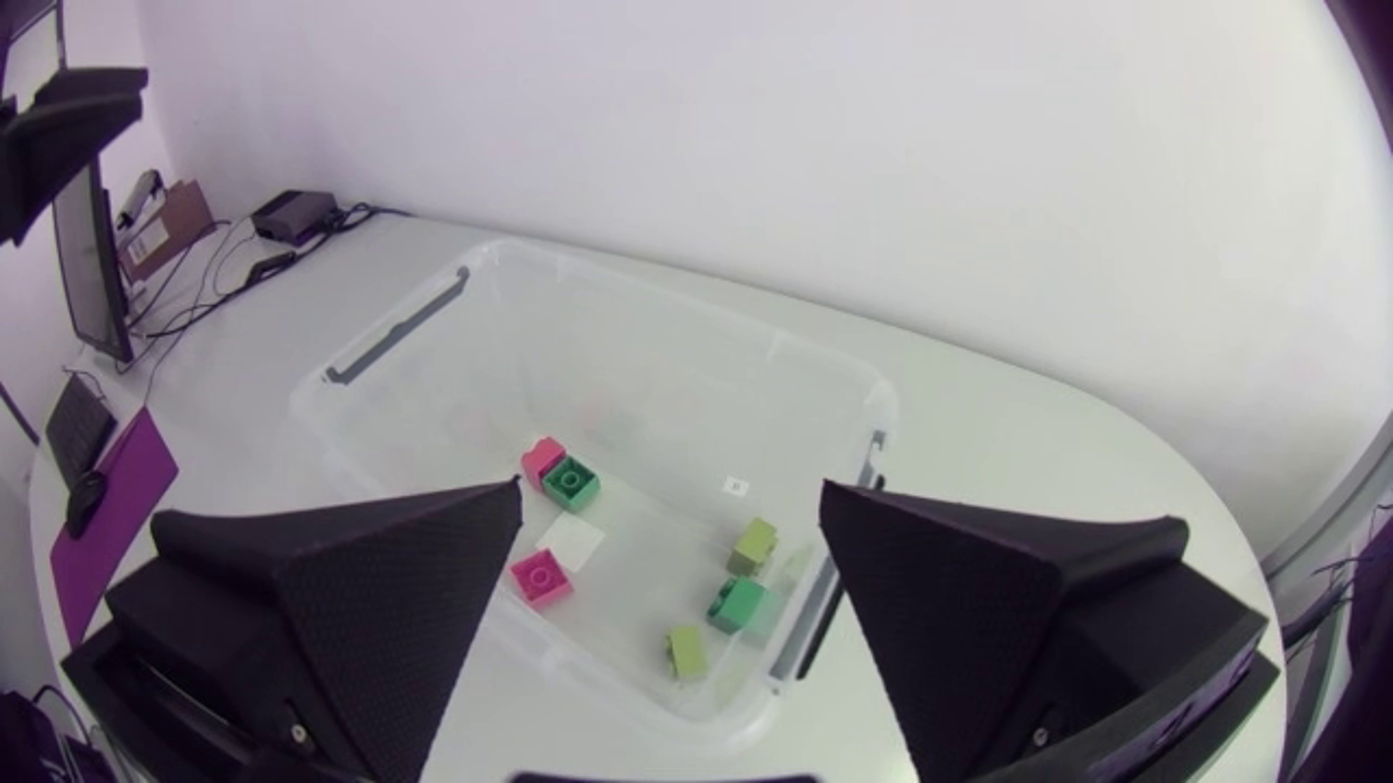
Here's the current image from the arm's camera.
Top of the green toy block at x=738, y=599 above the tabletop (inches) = 1.5
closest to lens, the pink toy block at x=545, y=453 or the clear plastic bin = clear plastic bin
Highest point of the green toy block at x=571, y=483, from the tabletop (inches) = 0.8
